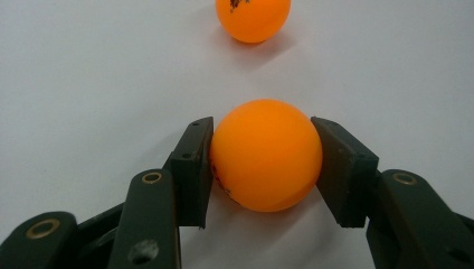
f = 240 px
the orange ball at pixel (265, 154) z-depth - 6.7 cm.
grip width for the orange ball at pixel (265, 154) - 3.3 cm.
